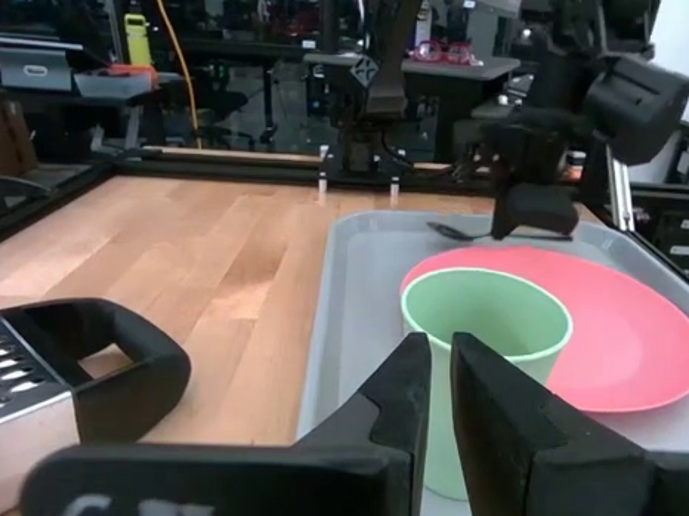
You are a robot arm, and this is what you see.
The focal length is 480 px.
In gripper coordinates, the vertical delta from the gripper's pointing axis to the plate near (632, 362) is fifteen centimetres down.
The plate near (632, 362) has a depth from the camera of thirty-nine centimetres.
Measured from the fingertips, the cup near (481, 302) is sixteen centimetres away.
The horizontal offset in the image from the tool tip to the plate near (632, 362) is eighteen centimetres right.
